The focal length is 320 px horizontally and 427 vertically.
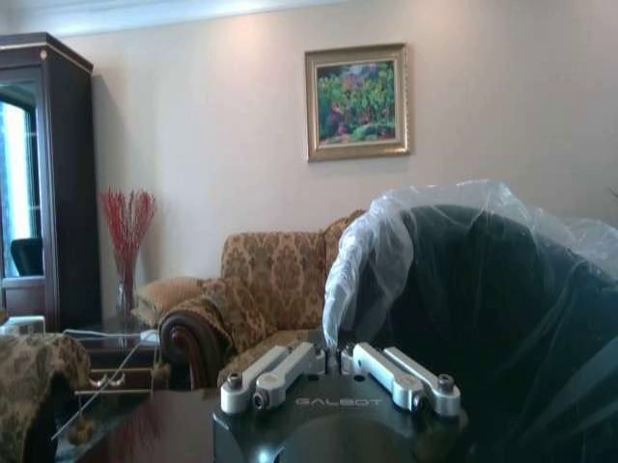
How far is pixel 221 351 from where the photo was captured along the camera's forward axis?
1.700m

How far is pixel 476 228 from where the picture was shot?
0.252 meters

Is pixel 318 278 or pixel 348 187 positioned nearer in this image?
pixel 318 278

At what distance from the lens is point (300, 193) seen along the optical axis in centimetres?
255.5

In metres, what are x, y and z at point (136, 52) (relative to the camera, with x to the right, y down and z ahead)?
(-1.504, -1.157, 2.663)

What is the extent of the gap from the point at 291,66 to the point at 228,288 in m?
1.492

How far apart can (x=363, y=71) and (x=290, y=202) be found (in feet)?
3.211

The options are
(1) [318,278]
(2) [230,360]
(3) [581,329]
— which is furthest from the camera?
(1) [318,278]

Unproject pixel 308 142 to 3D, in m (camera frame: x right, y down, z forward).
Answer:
(-0.037, -0.555, 2.546)

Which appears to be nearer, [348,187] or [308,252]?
[308,252]

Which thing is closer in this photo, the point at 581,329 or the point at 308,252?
the point at 581,329

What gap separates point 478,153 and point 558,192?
645mm

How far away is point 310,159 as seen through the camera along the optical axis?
100.25 inches

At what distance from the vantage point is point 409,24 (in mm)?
2511

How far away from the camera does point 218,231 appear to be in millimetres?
2592

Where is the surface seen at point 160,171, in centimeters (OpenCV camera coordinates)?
(-128.1, -39.4, 263.6)

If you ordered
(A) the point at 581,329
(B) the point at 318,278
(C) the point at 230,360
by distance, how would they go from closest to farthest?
(A) the point at 581,329
(C) the point at 230,360
(B) the point at 318,278

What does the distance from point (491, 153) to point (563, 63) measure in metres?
0.763

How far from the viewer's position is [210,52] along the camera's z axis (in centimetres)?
262.0

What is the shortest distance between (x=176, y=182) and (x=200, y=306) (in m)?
1.182

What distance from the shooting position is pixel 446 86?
8.162 ft

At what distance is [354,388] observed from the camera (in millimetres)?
149

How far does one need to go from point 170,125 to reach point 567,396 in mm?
2886
